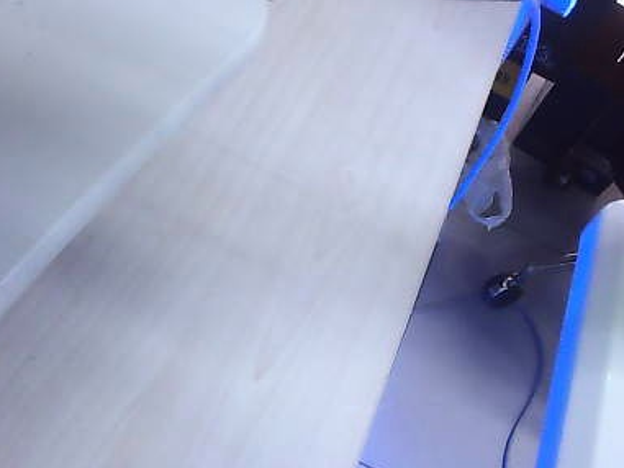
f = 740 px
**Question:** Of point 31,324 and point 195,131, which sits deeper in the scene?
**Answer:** point 195,131

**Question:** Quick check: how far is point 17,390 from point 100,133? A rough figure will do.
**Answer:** around 0.11m

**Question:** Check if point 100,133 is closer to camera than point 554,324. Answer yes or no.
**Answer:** yes

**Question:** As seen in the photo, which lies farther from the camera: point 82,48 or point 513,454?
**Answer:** point 513,454

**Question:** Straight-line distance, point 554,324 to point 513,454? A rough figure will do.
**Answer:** around 0.29m

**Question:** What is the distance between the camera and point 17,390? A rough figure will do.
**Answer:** around 0.29m

